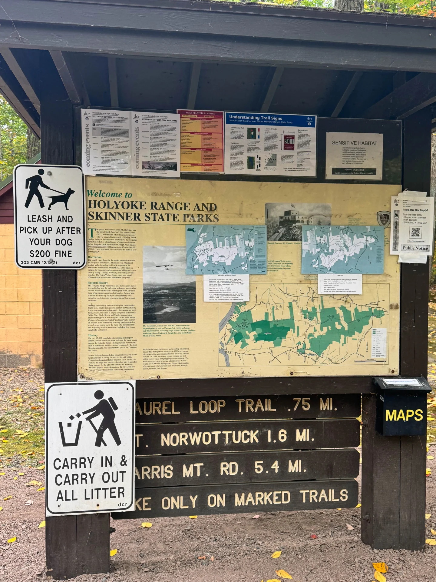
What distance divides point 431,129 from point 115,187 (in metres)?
2.18

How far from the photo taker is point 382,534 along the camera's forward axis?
2.77 metres

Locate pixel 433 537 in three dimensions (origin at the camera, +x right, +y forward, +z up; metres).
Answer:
(1.50, 2.92, -1.72)

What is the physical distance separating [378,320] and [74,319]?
189 cm

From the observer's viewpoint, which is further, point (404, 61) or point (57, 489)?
point (57, 489)

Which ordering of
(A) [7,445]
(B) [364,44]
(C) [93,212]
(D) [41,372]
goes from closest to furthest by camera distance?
(B) [364,44] → (C) [93,212] → (A) [7,445] → (D) [41,372]

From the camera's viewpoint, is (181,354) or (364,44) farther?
(181,354)

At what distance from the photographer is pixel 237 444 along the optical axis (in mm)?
2742

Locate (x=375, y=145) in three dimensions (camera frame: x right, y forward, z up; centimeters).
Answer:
(100, 265, 91)

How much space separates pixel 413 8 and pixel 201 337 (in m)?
16.2

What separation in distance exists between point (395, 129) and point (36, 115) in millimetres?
2372

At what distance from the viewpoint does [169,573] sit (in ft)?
8.43

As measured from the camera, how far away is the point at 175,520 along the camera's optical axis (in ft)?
10.6

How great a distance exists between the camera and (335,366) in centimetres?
266

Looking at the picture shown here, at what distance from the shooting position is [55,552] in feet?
8.28

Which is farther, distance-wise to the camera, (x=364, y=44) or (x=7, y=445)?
(x=7, y=445)

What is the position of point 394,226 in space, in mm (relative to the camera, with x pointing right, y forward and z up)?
(1119, 2664, 410)

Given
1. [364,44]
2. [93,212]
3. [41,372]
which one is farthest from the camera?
[41,372]

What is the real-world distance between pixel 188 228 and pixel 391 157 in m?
1.36

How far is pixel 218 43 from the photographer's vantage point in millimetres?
1830

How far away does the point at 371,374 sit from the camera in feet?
8.82

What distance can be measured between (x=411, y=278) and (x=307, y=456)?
1.34 meters

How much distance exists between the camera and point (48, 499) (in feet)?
8.08
